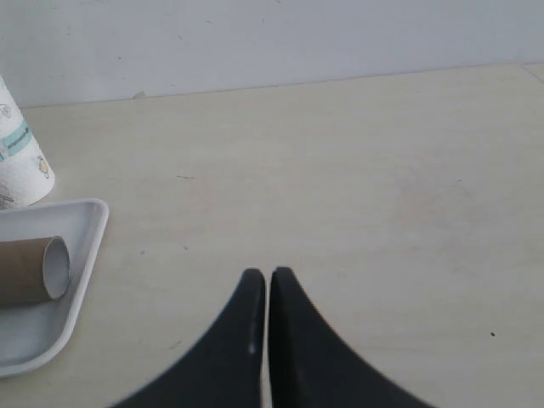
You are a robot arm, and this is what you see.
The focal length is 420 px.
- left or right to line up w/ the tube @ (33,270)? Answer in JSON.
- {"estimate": "left"}
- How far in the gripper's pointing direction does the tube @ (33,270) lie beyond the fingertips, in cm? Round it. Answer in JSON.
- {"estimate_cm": 18}
